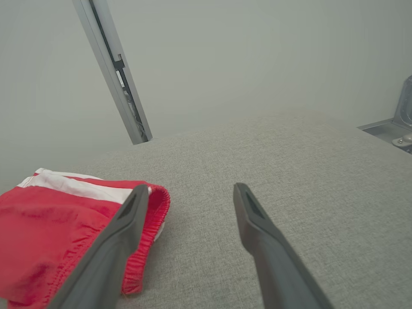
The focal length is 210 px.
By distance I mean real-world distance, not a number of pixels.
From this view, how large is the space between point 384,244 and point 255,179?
0.120m

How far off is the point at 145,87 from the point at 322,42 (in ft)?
1.782

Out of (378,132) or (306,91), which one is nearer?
(306,91)

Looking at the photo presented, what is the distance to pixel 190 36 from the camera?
589 mm

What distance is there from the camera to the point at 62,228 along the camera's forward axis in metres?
0.186

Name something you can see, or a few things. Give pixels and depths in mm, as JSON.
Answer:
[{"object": "garment", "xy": [42, 231], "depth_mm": 187}, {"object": "metal frame post", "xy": [114, 72], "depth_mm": 587}]

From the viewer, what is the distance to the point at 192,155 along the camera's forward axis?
0.310 m

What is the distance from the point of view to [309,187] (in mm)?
220

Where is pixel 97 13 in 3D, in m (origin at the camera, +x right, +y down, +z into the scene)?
(-0.275, -0.355, 0.526)

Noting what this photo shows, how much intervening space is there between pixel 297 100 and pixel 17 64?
0.827m

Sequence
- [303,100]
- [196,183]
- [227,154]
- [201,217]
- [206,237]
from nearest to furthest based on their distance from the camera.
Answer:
[206,237] → [201,217] → [196,183] → [227,154] → [303,100]

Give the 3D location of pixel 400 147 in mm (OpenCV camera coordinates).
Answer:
(637, -24, 726)

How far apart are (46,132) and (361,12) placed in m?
0.985

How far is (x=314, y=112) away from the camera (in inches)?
15.56

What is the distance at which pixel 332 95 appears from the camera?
0.763 m

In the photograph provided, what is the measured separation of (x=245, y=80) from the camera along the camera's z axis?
67.7 centimetres

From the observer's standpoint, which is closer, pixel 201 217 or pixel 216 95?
pixel 201 217

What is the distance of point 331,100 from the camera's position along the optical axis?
2.529 ft
